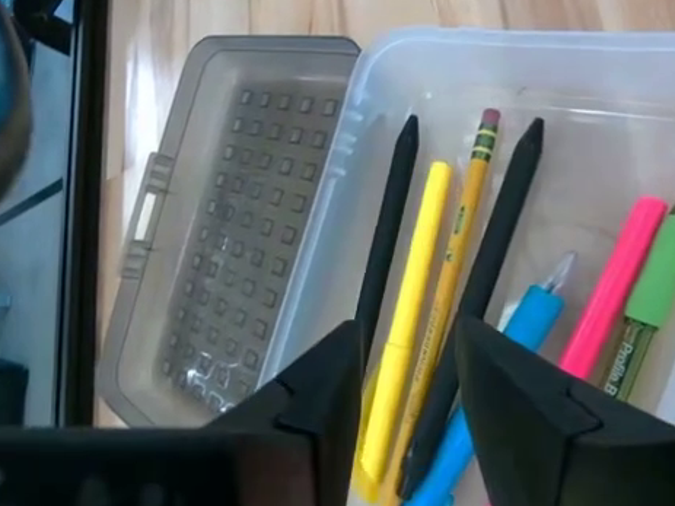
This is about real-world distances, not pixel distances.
- How far from point <545, 244> is point <324, 76>?
- About 14.5 cm apart.
- Find the depth of point <250, 166>.
- It's 27.1 cm away.
- In the actual world, point <502, 327> is how far from point <626, 172>?
- Around 6.8 cm.
- For the log: distance between point <341, 118> and point <250, 166>?
- About 10.0 cm apart.
- From where this photo was taken, how far away is point <414, 255>?
- Maybe 18.4 cm.
- Am I right that point <324, 76> is closer to the camera than point <545, 244>, or not? Write 1 for yes and 0 for no.
- 0
